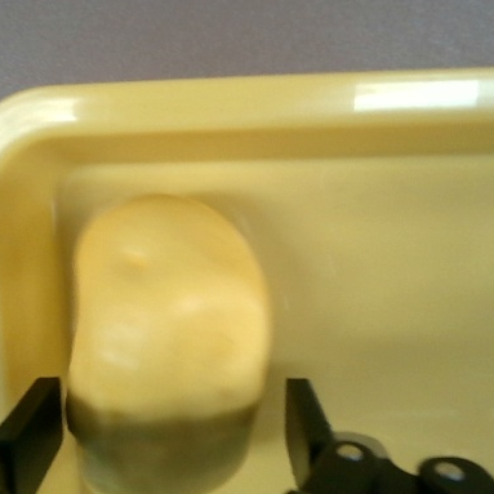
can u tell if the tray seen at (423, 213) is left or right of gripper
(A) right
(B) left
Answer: A
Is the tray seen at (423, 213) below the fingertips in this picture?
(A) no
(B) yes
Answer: A
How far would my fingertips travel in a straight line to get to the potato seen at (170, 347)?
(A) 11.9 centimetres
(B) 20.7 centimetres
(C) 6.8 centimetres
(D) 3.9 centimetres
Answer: D
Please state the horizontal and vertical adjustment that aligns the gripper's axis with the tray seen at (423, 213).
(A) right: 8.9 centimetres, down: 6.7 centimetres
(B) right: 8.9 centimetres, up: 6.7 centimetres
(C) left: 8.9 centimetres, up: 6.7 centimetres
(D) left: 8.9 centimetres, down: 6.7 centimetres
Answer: B
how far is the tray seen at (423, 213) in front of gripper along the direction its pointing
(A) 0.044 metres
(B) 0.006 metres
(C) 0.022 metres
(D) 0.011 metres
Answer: C
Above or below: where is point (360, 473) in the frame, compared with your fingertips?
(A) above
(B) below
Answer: B
